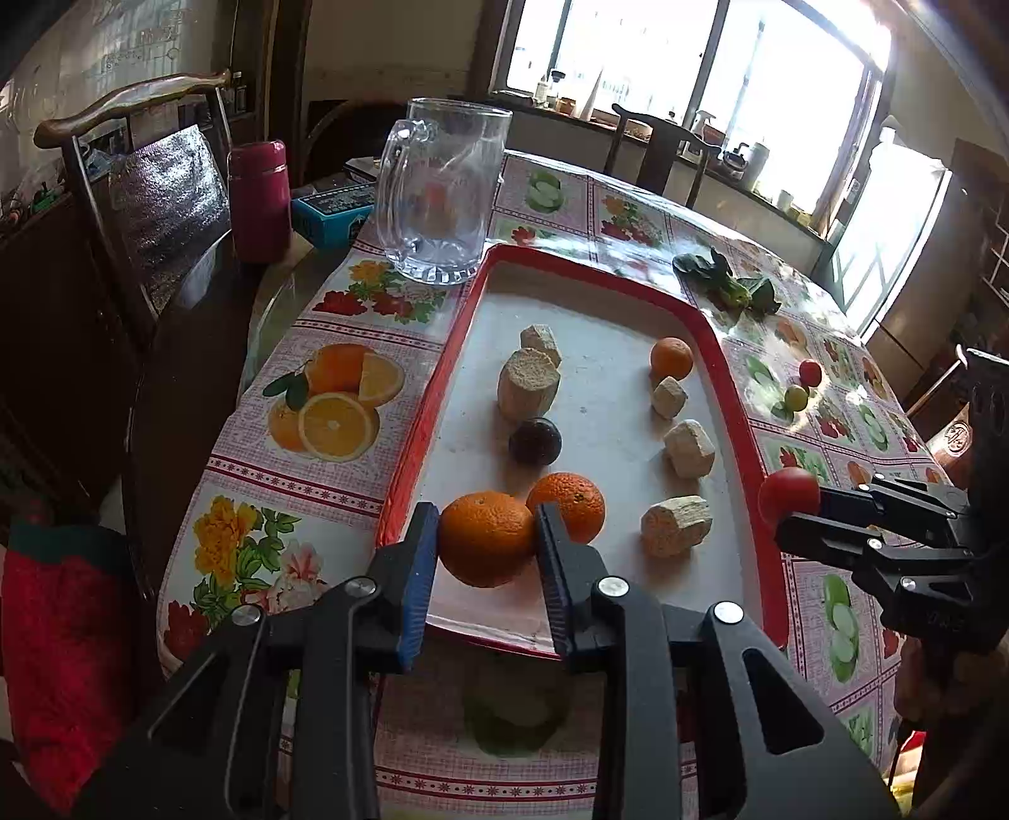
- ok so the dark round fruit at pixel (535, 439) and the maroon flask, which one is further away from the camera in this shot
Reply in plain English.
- The maroon flask is further.
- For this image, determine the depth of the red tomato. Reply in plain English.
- The camera is 0.128 meters from the red tomato.
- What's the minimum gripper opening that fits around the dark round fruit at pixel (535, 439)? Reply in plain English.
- About 0.028 meters, judging by the image.
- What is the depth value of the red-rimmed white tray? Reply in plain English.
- 0.188 meters, roughly.
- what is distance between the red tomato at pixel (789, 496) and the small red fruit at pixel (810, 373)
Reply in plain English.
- I'd say 0.333 meters.
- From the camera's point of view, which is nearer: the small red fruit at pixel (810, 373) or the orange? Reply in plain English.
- Closer: the orange
